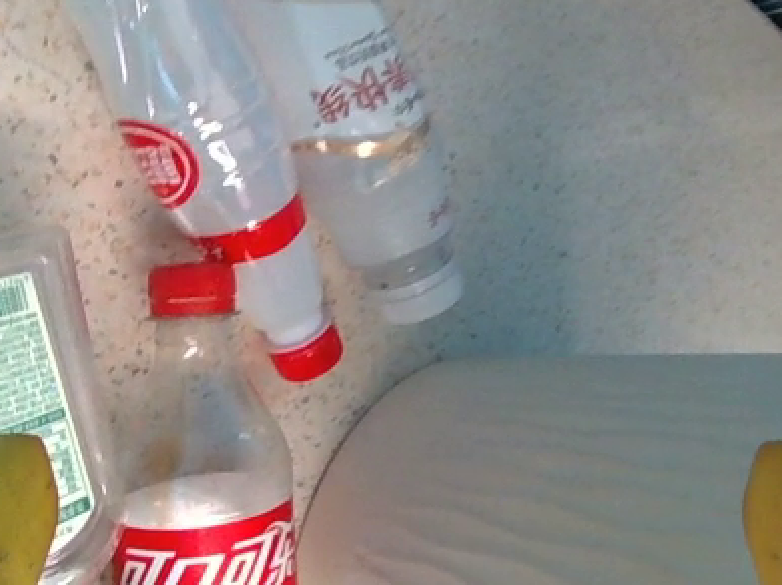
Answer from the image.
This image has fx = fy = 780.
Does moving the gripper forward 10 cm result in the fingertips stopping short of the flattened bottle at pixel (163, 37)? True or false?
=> true
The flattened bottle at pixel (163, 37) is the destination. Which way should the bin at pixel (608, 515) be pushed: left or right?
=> left
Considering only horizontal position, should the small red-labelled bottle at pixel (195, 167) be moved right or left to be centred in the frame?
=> right
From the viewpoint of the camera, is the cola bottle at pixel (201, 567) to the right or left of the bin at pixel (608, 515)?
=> left
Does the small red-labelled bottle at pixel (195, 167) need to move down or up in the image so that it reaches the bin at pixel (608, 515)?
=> down
